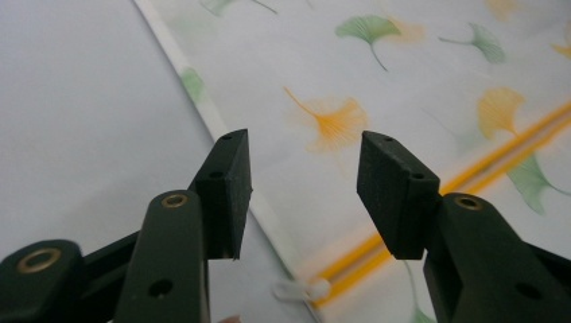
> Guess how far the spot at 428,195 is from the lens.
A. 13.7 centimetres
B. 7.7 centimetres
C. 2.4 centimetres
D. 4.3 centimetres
B
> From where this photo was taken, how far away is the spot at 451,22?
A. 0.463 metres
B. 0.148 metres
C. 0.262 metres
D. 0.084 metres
C
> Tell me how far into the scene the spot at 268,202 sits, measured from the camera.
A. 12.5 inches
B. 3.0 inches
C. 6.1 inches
C
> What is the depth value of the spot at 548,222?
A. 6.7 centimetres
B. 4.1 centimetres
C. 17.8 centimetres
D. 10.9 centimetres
C
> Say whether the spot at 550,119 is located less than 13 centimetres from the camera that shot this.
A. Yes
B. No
B
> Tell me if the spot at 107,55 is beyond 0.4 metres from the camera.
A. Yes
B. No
B
